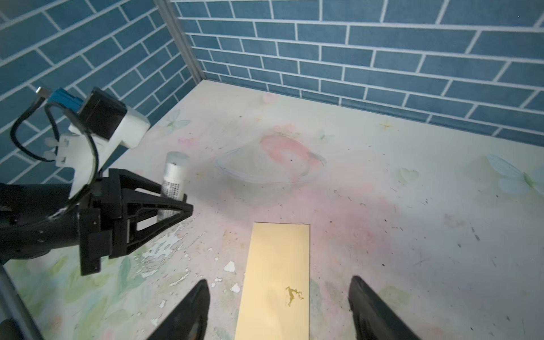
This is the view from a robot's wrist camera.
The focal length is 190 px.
Q: Camera-wise, the surface at 322,47 or the surface at 483,63, which is closer? Use a full sentence.
A: Between the surface at 483,63 and the surface at 322,47, the nearer to the camera turns out to be the surface at 483,63.
Q: The surface at 282,144 or the surface at 442,206: which one is farther away from the camera? Use a full sentence.
A: Ranking the surface at 282,144 and the surface at 442,206 by depth, the farther comes out as the surface at 282,144.
Q: Okay, the surface at 335,74 versus the surface at 486,168: which one's closer to the camera? Use a full sentence.
A: Measured from the camera, the closer of the surface at 335,74 and the surface at 486,168 is the surface at 486,168.
Q: What's the 3D distance the surface at 483,63 to the surface at 486,168? Roughly is fine. Use a full sentence.
A: The distance separating the surface at 483,63 and the surface at 486,168 is roughly 18 centimetres.
Q: Quick one: depth of the surface at 465,133? Roughly is fine. Use a full sentence.
A: From the lens, the surface at 465,133 is about 41 centimetres away.
Q: Estimate the real-world distance between the surface at 465,133 and the surface at 335,74. Roughly is fine. Use a full sentence.
A: The segment joining the surface at 465,133 and the surface at 335,74 has a length of 31 centimetres.
